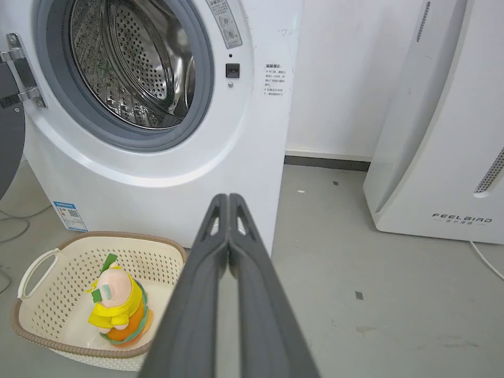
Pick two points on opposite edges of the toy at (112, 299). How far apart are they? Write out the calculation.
Physical size ~ 14.3 cm
Endpoints: (95, 280), (142, 334)
Apparent size = sqrt((142 - 95)**2 + (334 - 280)**2) = 72 px
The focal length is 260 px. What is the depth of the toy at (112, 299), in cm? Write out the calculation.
Distance from the camera = focal length * physical size / apparent size = 260 * 14.3 / 72 = 51.6 cm
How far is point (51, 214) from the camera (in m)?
0.869
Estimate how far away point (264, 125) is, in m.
0.436
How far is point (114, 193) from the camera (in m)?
0.620
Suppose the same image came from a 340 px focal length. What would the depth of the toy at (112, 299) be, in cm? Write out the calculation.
Distance from the camera = focal length * physical size / apparent size = 340 * 14.3 / 72 = 67.5 cm
